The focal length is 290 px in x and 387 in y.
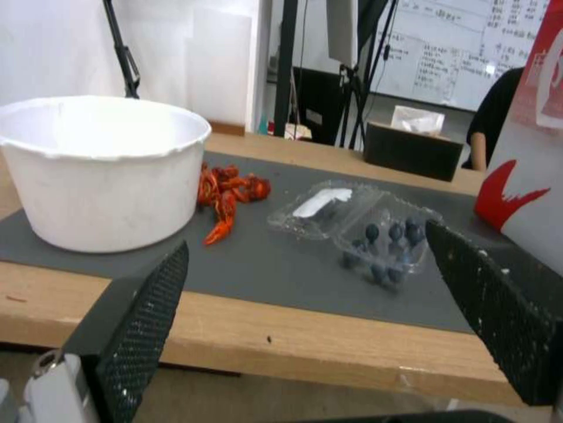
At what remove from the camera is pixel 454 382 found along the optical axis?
245 mm

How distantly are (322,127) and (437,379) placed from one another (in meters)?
2.51

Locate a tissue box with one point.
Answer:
(413,147)

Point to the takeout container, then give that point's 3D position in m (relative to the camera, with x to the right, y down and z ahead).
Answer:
[358,226], at (0.112, 0.013, 0.416)

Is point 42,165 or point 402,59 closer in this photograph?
point 42,165

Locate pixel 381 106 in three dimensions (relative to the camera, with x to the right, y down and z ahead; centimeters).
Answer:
(93.5, -75.7, 265.8)

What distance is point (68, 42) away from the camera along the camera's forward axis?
752 millimetres

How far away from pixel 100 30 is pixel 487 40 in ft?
9.55

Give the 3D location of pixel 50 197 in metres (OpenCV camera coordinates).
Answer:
(-0.217, -0.012, 0.265)

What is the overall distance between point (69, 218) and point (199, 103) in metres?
0.56

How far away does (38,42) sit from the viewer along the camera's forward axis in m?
0.75

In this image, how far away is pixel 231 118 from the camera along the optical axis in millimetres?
792

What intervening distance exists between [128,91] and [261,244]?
19.67 inches

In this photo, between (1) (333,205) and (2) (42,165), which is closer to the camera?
(2) (42,165)

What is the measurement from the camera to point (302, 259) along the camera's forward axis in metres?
0.35

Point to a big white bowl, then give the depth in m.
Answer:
(103, 170), 0.257 m

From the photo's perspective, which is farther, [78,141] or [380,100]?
[380,100]

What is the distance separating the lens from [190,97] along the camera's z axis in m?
0.79

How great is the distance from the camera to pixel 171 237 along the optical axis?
1.134 feet

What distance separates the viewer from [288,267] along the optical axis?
33.3 cm
